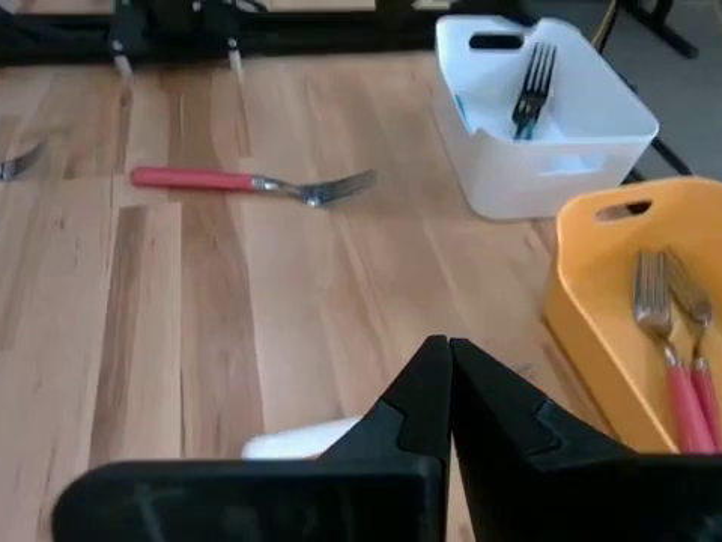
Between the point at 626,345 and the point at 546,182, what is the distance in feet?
0.422

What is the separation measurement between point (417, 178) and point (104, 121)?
282 millimetres

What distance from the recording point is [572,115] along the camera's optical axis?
44.6 cm

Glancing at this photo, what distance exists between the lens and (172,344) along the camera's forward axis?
0.308 meters

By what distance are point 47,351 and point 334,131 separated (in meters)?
0.285

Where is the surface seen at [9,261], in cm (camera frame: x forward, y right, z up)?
(34.5, -23.2, 0.6)

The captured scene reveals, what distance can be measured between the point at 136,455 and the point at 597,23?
130.04 inches

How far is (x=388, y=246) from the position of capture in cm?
36.7

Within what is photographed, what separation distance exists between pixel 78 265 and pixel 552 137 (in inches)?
16.31

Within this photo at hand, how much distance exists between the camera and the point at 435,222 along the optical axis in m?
0.386

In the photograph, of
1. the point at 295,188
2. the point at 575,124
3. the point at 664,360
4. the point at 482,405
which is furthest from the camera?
the point at 575,124

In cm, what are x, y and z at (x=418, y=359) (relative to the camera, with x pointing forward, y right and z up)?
(9.1, 1.1, -1.6)

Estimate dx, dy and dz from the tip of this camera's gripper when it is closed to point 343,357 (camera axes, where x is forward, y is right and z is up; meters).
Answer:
(0.197, -0.031, -0.035)

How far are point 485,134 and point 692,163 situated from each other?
6.767ft

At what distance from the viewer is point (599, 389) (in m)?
0.274

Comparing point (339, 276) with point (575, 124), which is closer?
point (339, 276)

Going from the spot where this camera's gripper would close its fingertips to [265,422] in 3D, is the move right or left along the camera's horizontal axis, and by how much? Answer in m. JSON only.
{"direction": "left", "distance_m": 0.073}

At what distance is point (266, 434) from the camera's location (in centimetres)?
26.9

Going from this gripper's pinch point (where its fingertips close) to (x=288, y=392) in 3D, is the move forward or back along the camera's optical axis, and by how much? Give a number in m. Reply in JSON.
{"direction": "forward", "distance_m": 0.182}

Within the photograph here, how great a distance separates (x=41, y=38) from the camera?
1.619 ft

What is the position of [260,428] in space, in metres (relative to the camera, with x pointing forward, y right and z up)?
(0.275, -0.054, -0.087)

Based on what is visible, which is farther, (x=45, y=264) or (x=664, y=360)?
(x=45, y=264)

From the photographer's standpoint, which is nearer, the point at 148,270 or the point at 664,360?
the point at 664,360

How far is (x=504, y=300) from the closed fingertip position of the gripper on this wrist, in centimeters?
24.3

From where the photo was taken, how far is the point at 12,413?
278mm

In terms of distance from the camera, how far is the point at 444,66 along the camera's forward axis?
445 millimetres

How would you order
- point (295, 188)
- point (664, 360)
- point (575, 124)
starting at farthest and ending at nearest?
point (575, 124) → point (295, 188) → point (664, 360)
